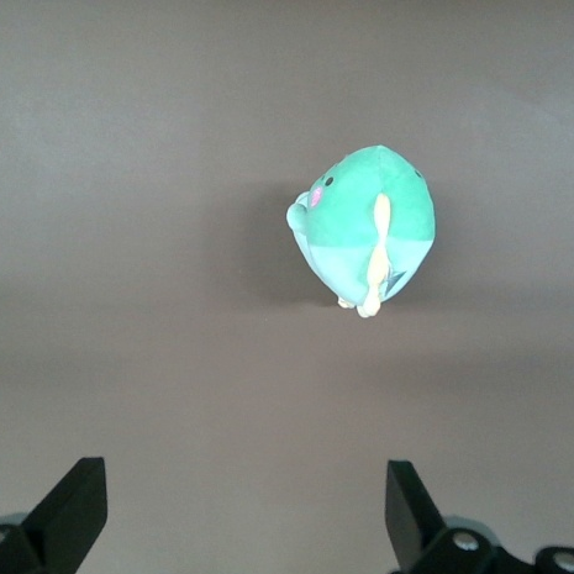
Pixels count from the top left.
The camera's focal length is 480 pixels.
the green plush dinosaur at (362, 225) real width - 112 mm
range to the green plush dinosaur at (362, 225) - 351 mm
